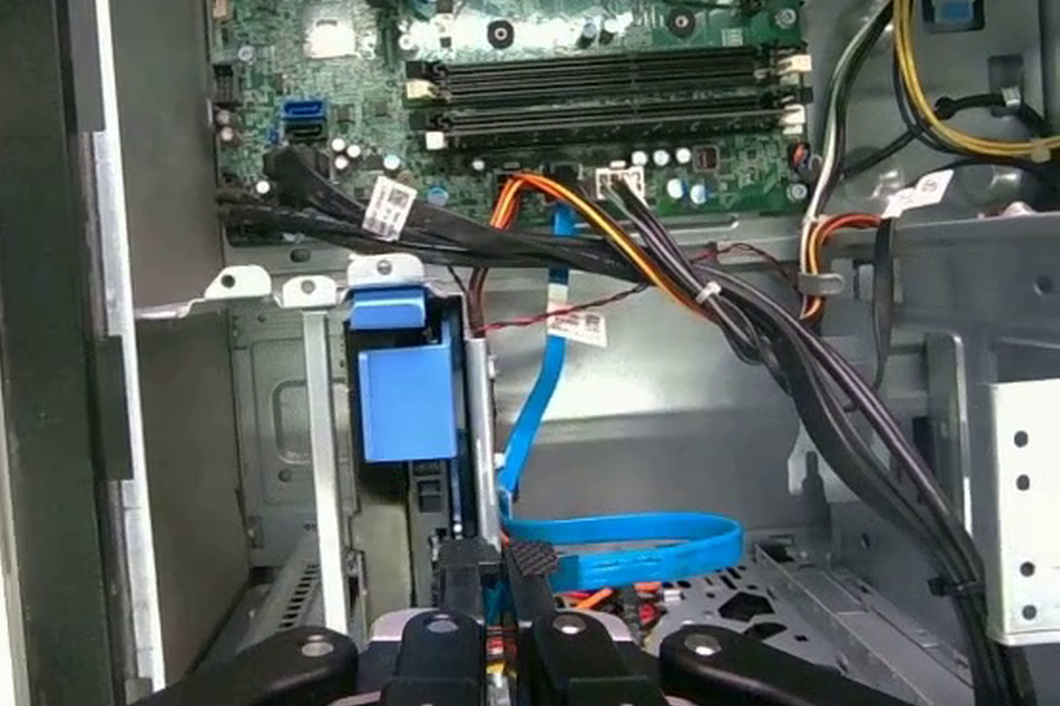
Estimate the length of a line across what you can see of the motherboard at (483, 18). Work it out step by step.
True size ~ 24.5 cm
Edges: (209, 18), (802, 18)
Size in pixels = 802 - 209 = 593 px
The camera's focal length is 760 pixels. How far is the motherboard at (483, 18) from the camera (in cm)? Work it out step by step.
Distance from the camera = focal length * true size / size in pixels = 760 * 24.5 / 593 = 31.4 cm
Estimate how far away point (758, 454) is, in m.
0.33
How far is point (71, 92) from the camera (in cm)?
16.1
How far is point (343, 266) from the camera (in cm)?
32.9
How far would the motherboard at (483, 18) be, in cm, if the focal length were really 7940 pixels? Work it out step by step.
Distance from the camera = focal length * true size / size in pixels = 7940 * 24.5 / 593 = 328.0 cm
